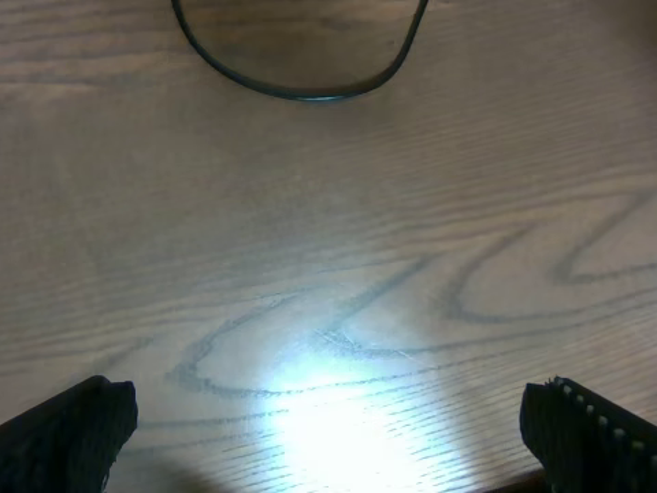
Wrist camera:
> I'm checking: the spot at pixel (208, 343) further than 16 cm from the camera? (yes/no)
yes
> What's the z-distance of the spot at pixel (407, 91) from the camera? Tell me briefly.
33.7 cm from the camera.
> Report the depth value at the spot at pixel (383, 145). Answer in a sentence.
The spot at pixel (383, 145) sits about 33.7 cm away.
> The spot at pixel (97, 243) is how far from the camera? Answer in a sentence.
I'd say 31.8 cm.
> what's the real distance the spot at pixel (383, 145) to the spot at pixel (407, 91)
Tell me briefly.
Around 4.5 cm.
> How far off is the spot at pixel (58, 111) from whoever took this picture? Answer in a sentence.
The depth is 31.1 cm.
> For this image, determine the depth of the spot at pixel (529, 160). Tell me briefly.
Close to 35.0 cm.
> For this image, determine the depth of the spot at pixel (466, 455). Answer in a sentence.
The depth is 35.7 cm.
